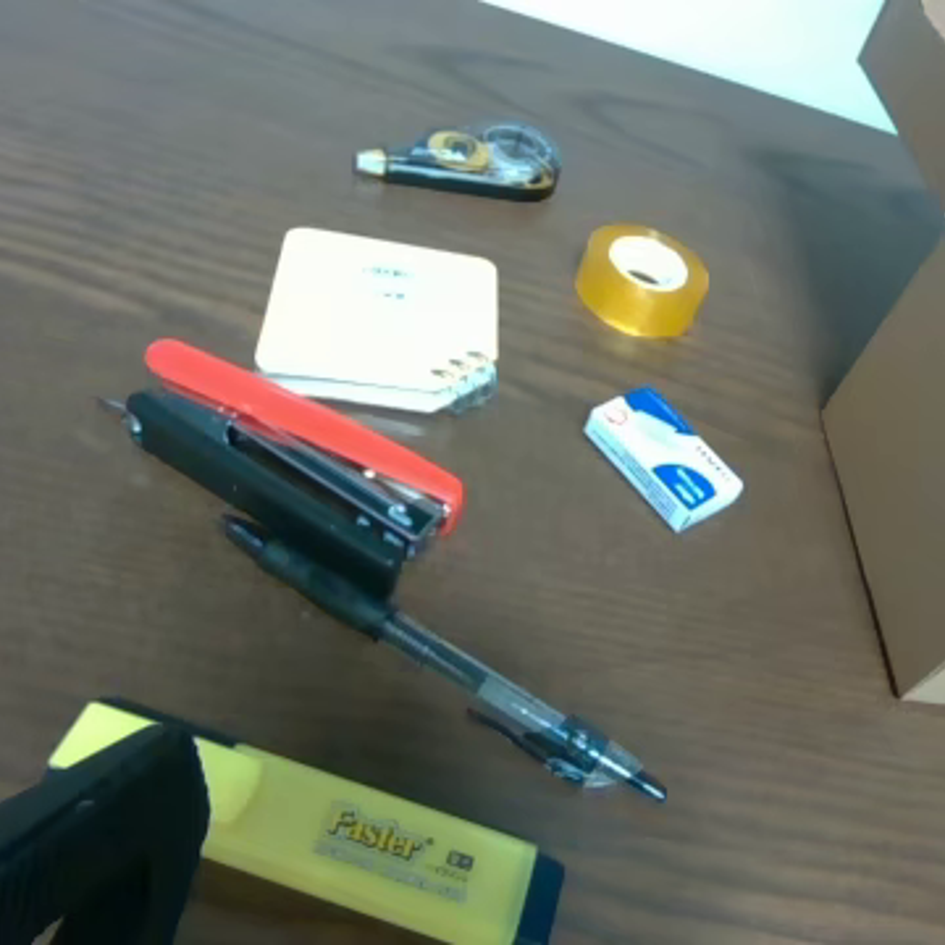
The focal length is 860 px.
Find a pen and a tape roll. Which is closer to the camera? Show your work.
Pen: at (573, 749), depth ≈ 22.7 cm
Tape roll: at (644, 279), depth ≈ 35.8 cm
Depths: 22.7 < 35.8
Closer: pen
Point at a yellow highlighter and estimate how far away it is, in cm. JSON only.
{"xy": [339, 841], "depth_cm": 19.0}
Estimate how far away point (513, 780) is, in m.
0.224
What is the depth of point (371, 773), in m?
0.215
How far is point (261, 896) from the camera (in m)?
0.188
